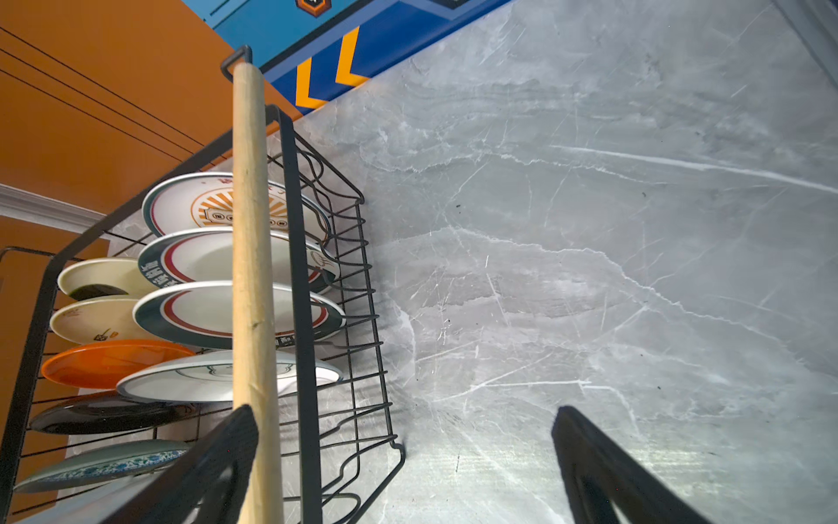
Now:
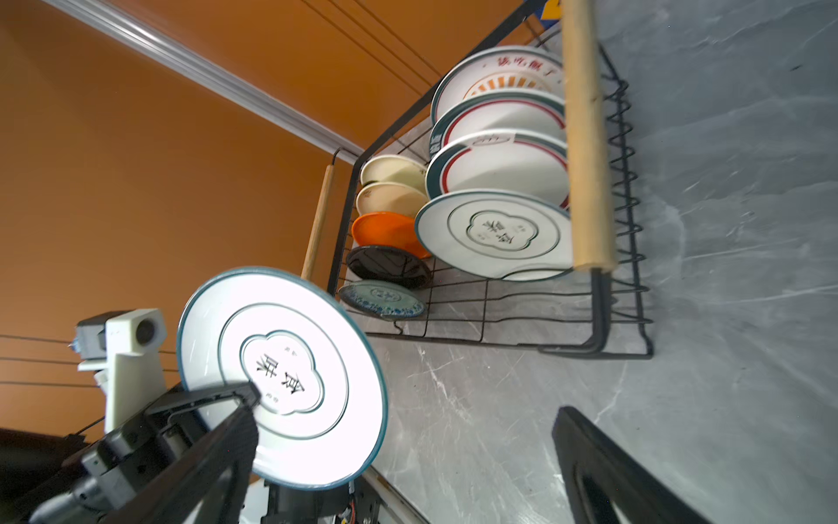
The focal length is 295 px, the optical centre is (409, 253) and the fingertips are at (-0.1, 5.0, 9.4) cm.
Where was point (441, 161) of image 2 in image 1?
[153, 303]
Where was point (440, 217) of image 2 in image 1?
[165, 377]
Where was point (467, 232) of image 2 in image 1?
[211, 373]
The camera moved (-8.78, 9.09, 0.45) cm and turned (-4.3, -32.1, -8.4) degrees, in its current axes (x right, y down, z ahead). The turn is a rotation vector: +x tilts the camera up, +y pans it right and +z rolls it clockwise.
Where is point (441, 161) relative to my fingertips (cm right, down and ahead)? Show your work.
In image 1: (153, 303)
Lens distortion: small, but non-square pixels can throw off triangulation
Depth by eye ≈ 31.6 cm
Right of the camera ≈ 3.5 cm
Down from the camera ≈ -9.3 cm
From the fingertips = (right, down, depth) − fingertips = (3.5, -9.3, 31.6) − (-0.1, 5.0, 9.4) = (3.6, -14.3, 22.2) cm
Is that point where the fingertips would close? no
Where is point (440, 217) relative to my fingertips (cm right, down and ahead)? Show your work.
In image 1: (165, 377)
Lens distortion: small, but non-square pixels can throw off triangulation
Depth by eye ≈ 32.6 cm
Right of the camera ≈ 3.4 cm
Down from the camera ≈ -3.7 cm
From the fingertips = (right, down, depth) − fingertips = (3.4, -3.7, 32.6) − (-0.1, 5.0, 9.4) = (3.5, -8.7, 23.2) cm
Is that point where the fingertips would close? no
